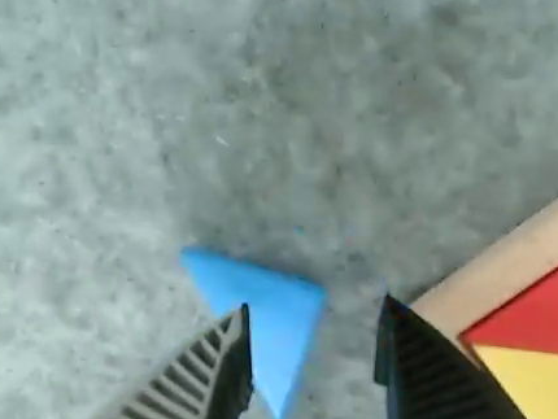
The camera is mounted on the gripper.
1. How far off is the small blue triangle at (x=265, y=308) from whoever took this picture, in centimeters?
13.6
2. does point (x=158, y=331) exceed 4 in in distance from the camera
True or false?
True.
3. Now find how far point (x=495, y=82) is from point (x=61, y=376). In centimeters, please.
12.5
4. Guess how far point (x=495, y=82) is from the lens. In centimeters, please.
13.2
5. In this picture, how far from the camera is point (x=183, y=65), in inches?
5.4
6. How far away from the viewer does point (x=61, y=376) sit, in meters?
0.148
